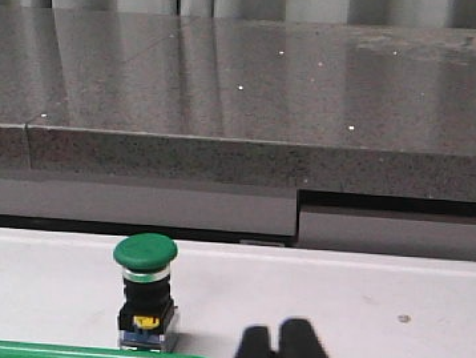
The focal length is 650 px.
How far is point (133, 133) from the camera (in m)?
0.53
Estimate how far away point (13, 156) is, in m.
0.55
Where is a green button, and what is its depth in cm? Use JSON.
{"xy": [144, 252], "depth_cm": 39.6}
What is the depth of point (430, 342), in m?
0.45
